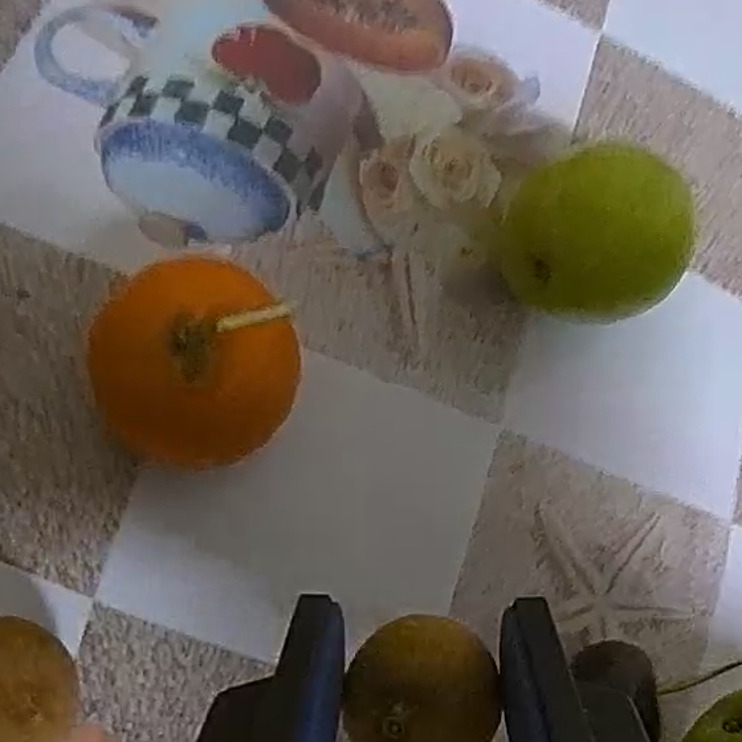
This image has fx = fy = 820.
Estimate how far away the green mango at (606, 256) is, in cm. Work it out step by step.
Actual size ~ 3.7 cm
Edges: (556, 156), (635, 314)
Size in pixels = sqrt((635 - 556)**2 + (314 - 156)**2) = 177 px
Depth = focal length * actual size / size in pixels = 820 * 3.7 / 177 = 17.1 cm
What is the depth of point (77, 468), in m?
0.144
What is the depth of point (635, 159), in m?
0.164
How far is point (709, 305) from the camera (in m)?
0.203
